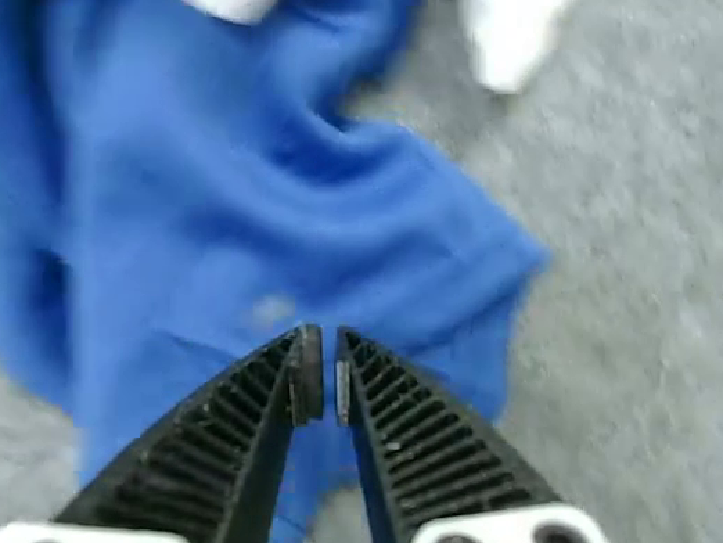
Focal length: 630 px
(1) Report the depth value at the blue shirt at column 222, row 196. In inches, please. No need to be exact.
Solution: 6 inches
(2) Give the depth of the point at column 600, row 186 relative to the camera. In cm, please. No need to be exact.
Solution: 20 centimetres
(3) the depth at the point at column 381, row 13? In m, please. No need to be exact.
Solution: 0.17 metres
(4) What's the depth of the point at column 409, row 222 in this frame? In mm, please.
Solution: 154 millimetres
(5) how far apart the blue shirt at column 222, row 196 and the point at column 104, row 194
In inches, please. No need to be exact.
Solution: 1 inch
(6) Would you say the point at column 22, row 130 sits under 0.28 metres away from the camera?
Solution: yes
